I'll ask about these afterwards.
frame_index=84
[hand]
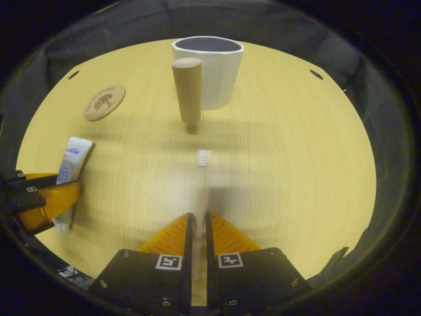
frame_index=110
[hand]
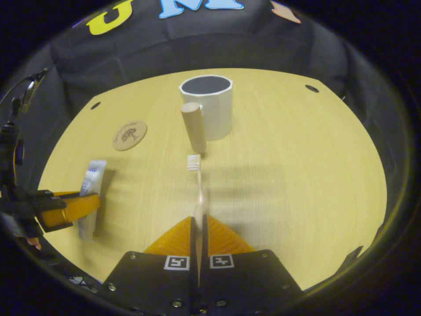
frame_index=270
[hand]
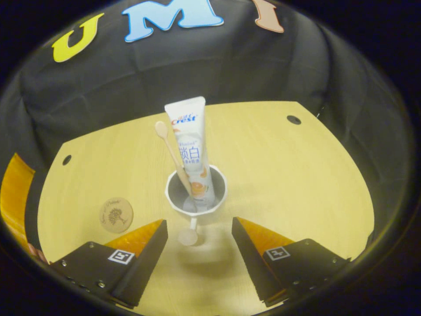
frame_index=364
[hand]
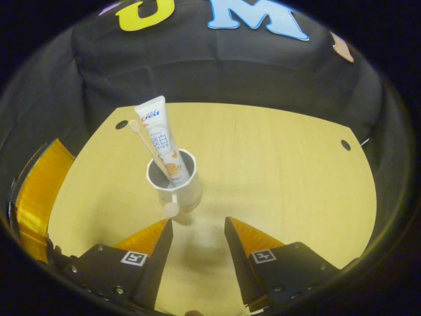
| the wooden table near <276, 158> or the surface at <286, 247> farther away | wooden table near <276, 158> |
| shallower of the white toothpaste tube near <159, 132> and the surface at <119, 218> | white toothpaste tube near <159, 132> |
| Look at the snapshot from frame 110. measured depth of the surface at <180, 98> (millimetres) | 337 |
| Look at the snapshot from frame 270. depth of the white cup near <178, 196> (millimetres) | 195 |
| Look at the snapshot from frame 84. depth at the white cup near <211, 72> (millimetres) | 120 |
